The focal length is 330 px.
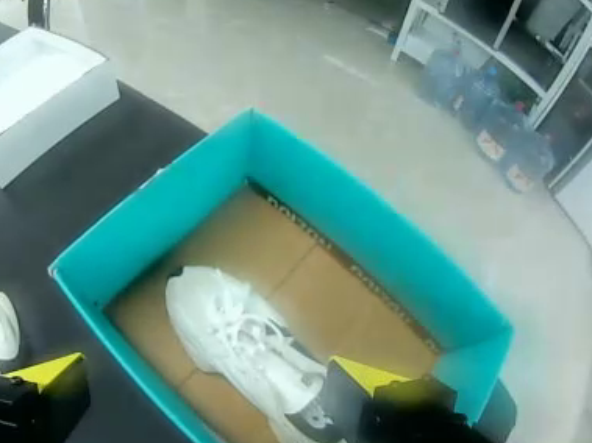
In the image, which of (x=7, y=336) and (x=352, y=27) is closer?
(x=7, y=336)

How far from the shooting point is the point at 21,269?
0.35 metres

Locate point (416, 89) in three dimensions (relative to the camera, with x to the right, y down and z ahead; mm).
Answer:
(936, -957, 2199)

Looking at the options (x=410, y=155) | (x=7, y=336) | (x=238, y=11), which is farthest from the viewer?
(x=238, y=11)

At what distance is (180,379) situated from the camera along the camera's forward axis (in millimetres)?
337

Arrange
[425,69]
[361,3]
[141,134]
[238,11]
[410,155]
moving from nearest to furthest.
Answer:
[141,134], [410,155], [425,69], [238,11], [361,3]

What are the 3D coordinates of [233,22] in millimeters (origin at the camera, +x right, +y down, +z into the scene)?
(-390, -1567, 2222)

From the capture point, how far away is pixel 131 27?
2037 mm

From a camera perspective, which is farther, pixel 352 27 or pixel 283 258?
pixel 352 27

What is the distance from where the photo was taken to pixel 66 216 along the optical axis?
406mm

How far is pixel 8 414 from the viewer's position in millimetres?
43

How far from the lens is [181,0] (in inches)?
92.83

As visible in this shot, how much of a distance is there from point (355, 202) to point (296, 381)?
198 mm

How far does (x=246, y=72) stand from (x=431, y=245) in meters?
1.87

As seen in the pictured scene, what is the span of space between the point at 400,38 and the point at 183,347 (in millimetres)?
2618

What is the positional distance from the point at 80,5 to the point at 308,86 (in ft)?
8.18

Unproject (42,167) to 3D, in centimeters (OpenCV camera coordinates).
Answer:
(-42.2, -10.2, 43.6)

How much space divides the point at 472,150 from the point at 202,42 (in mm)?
1980

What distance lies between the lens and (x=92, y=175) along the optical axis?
450 mm

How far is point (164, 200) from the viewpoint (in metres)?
0.33

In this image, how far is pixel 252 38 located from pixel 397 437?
8.190 ft

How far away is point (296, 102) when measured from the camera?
71.64 inches

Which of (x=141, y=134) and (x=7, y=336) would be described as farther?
(x=141, y=134)
